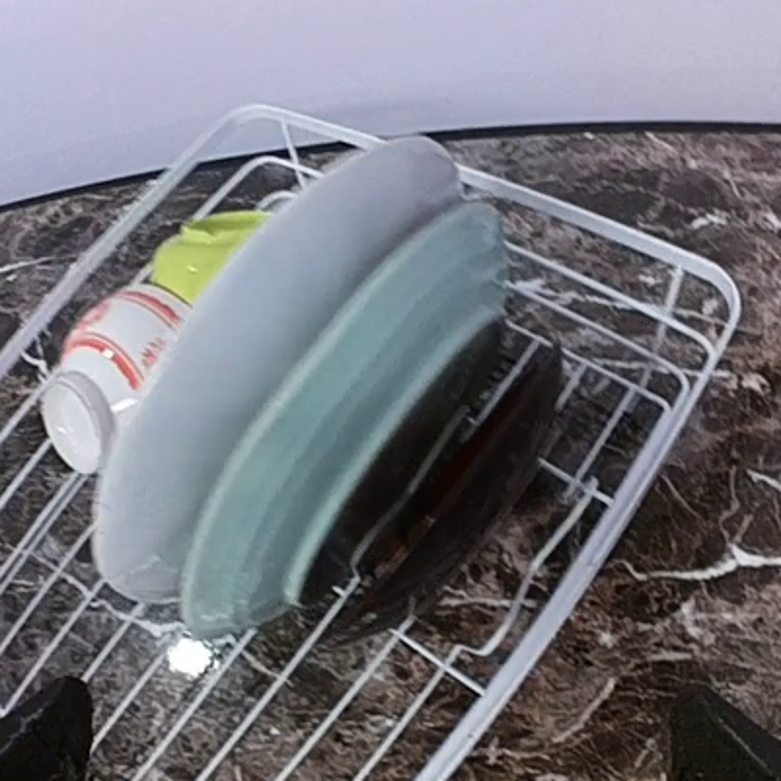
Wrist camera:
Give the sideways, vertical and forward/back distances from the fingertips to the rack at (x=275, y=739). I need it in m. No need to be exact. Return JSON. Use signs: + is left and down and forward.
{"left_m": 0.05, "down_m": 0.21, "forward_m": 0.14}

